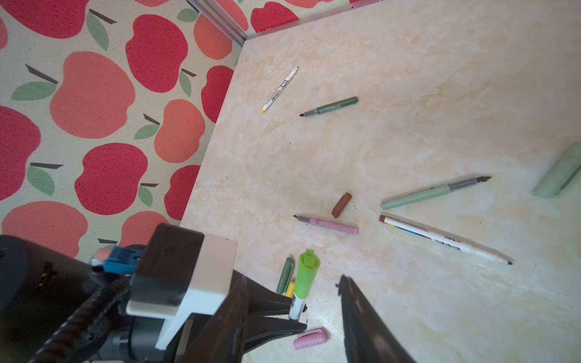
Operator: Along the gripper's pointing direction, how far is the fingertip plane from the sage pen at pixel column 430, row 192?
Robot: 15.5 centimeters.
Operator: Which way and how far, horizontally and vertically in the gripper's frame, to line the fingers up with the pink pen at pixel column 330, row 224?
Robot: Right 6.2 centimeters, down 13.2 centimeters.
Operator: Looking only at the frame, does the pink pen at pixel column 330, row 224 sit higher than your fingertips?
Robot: Yes.
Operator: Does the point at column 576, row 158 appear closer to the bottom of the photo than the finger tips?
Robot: No.
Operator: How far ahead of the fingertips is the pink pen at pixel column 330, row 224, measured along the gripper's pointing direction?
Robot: 19.6 centimeters.
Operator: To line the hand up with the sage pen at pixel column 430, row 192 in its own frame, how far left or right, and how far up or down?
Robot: Right 17.6 centimeters, down 4.9 centimeters.
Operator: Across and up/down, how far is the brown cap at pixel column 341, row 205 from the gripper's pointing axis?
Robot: Right 7.9 centimeters, down 10.2 centimeters.
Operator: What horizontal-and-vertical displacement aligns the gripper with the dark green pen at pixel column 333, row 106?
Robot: Right 7.8 centimeters, up 1.9 centimeters.
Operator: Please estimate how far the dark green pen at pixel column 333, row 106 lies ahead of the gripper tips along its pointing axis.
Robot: 32.8 centimeters.
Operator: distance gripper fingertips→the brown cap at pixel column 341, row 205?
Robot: 24.2 centimeters.
